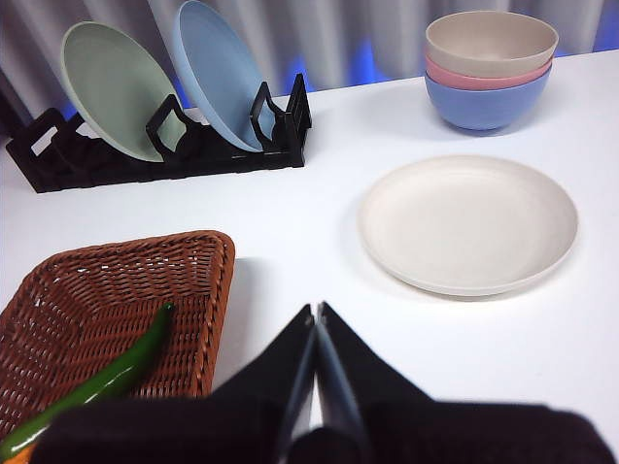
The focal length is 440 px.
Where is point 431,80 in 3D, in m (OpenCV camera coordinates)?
(0.149, -0.185, 0.530)

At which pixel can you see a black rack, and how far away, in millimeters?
(164, 145), 617 millimeters

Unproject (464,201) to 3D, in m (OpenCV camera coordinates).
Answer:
(0.163, -0.032, 0.458)

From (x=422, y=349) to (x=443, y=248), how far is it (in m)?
0.11

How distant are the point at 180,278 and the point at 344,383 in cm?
34.9

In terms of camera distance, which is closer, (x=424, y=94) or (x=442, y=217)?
(x=442, y=217)

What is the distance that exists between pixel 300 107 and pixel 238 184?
137 mm

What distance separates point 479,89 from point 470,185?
112 mm

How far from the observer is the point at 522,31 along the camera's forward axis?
53.4 cm

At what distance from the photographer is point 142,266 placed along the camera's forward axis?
1.337ft

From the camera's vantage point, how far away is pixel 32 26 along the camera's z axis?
68.8 centimetres

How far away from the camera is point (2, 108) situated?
30.77 inches

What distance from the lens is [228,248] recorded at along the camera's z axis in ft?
1.25

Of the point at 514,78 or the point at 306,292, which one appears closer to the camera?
the point at 306,292

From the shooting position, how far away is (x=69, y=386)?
0.36m

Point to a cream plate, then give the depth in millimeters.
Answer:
(469,222), 435 millimeters

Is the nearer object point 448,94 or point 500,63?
point 500,63

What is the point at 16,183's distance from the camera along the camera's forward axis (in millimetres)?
672

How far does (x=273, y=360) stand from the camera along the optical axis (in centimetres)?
9.3
